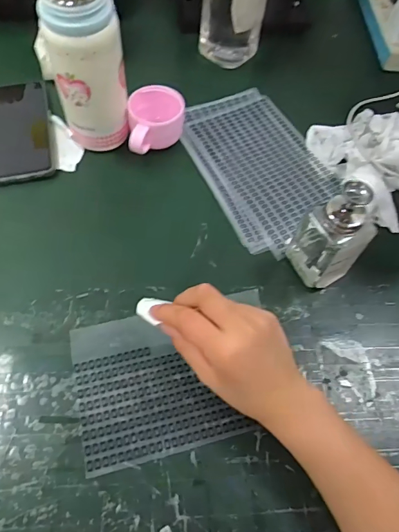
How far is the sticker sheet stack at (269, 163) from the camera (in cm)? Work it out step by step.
Opposite edges: (186, 109), (293, 235)
Physical size ≈ 20.4 cm
Size in the image = √((293 - 186)² + (235 - 109)²) = 165 px
Focal length ≈ 420 px
Distance from the camera = focal length × physical size / size in the image = 420 × 20.4 / 165 = 51.9 cm
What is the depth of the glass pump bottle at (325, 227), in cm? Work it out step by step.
Opposite edges: (371, 187), (300, 278)
Physical size ≈ 11.1 cm
Size in the image = √((371 - 300)² + (278 - 187)²) = 115 px
Distance from the camera = focal length × physical size / size in the image = 420 × 11.1 / 115 = 40.5 cm
